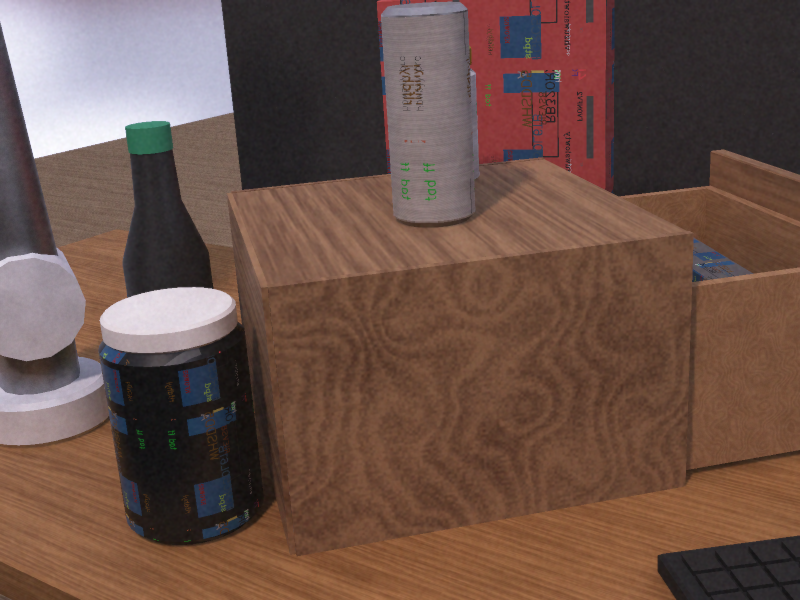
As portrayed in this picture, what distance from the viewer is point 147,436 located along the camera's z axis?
0.606m

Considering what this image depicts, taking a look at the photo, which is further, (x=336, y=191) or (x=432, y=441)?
(x=336, y=191)

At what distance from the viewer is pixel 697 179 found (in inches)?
45.61

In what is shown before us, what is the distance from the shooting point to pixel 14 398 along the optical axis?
0.775 metres

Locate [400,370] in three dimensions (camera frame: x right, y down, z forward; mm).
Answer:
(0, 40, 594)

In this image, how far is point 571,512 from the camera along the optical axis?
643 millimetres

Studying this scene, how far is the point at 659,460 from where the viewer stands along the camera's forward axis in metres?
0.654

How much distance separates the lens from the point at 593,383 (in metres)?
0.626

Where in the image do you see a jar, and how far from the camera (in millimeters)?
[181, 414], 601 millimeters

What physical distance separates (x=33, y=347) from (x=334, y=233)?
0.256 m

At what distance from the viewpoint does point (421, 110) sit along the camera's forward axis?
24.83 inches

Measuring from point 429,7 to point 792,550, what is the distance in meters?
0.366

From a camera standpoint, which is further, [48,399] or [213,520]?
[48,399]

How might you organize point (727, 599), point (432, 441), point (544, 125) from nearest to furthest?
point (727, 599), point (432, 441), point (544, 125)

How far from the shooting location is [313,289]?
56.7cm

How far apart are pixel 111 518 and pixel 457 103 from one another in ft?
1.120

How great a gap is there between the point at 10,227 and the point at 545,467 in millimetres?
408

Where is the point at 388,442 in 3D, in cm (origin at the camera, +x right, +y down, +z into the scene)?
(-0.7, 8.3, 60.6)
